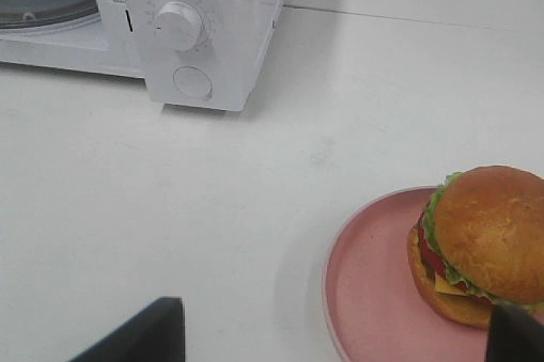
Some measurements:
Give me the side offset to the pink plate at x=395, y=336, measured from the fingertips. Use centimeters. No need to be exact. It comes to 4 centimeters right.
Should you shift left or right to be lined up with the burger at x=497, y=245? Right, I think.
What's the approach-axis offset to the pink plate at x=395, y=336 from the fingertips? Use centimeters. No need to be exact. About 21 centimeters along the axis.
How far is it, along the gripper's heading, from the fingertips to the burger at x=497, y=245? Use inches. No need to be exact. 7 inches forward.
